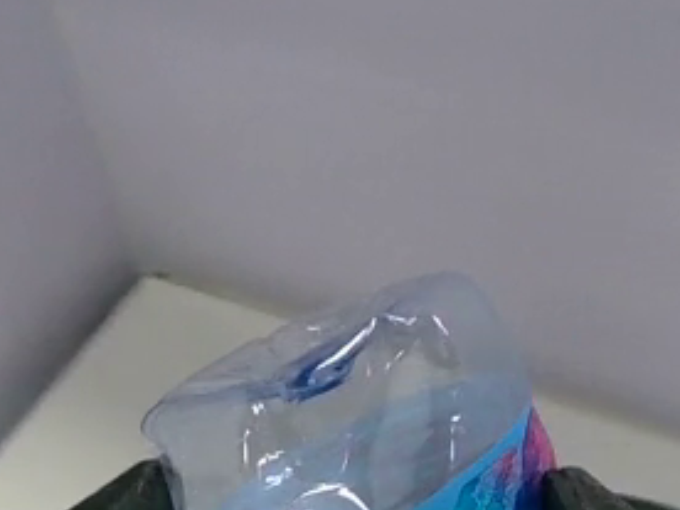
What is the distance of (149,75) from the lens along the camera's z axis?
618 mm

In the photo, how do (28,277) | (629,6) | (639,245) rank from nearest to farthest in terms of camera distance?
1. (629,6)
2. (639,245)
3. (28,277)

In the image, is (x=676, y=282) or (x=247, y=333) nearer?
(x=676, y=282)

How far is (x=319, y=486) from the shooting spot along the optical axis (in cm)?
13.1

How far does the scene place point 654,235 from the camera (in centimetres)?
50.6

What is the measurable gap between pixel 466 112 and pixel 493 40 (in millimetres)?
47

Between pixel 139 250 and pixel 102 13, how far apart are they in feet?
0.652

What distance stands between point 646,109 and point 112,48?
0.330 meters

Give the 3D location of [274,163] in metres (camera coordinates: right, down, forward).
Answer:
(-0.040, -0.055, 0.615)

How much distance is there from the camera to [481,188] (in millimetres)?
544

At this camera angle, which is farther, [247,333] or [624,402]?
[247,333]

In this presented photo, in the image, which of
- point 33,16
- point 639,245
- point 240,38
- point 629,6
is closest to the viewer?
point 629,6

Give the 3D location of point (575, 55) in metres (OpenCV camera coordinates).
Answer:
(0.113, -0.094, 0.468)

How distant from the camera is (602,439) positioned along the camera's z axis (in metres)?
0.601

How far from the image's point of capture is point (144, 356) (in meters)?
0.675

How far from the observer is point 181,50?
1.942 feet

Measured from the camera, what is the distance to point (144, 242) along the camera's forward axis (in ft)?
2.409

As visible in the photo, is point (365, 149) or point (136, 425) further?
point (136, 425)

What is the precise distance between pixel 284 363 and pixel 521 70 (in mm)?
369

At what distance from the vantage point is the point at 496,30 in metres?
0.480

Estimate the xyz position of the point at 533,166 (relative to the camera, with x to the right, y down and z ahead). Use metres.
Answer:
(0.103, -0.046, 0.518)

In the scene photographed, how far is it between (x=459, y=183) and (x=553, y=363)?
0.453 feet

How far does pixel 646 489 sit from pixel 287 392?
487mm
